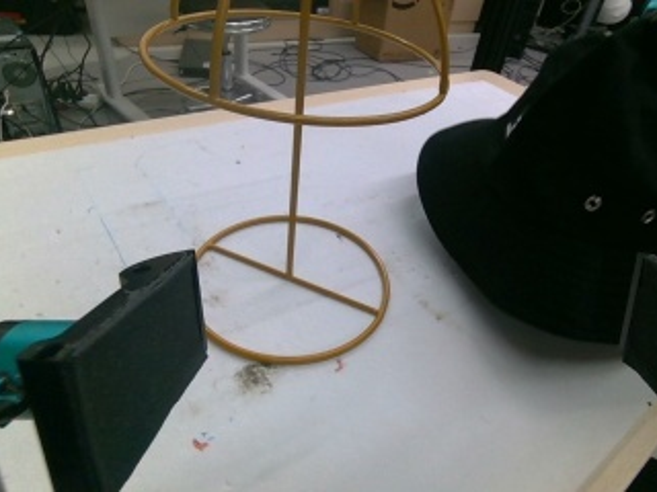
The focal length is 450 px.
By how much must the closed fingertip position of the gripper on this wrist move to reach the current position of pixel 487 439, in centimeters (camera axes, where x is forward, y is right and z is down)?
(16.0, 8.1, 11.5)

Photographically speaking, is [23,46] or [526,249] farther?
[23,46]

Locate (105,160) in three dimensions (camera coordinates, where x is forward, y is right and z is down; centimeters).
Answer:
(47.1, -22.4, -8.6)

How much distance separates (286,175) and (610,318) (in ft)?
1.08

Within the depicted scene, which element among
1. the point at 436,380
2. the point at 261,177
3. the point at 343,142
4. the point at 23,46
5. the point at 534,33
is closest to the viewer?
the point at 436,380

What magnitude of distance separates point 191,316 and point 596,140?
1.010 ft

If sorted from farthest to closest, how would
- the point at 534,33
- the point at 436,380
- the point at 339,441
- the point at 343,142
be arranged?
the point at 534,33
the point at 343,142
the point at 436,380
the point at 339,441

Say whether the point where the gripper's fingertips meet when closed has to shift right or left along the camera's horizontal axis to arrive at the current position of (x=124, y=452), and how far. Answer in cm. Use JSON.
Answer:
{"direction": "left", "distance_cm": 4.9}

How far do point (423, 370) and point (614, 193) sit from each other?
0.599ft

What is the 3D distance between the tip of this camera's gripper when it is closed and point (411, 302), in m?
0.25

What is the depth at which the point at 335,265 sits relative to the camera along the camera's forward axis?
380 millimetres

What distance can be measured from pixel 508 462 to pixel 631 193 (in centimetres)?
19.8

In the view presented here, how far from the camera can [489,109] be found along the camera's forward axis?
68.0cm

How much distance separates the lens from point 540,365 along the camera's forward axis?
0.32m

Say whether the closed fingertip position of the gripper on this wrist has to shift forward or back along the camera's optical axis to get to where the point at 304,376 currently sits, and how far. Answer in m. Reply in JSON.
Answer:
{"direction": "forward", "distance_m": 0.186}

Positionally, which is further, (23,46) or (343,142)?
(23,46)

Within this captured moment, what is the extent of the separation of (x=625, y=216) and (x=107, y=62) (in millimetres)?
1903

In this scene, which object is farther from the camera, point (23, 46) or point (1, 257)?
point (23, 46)

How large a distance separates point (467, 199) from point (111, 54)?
1.79 m

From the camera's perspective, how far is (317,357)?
30.5cm

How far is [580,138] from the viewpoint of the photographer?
0.979 feet

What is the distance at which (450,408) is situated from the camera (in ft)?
0.94

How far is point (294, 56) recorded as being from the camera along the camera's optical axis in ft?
8.53

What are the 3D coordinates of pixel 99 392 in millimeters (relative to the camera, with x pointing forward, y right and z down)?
(61, -30, 19)

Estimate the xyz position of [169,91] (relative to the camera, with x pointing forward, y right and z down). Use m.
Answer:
(2.095, -0.717, -0.707)

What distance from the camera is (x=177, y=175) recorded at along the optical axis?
1.514ft

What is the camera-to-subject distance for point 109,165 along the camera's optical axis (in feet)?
1.53
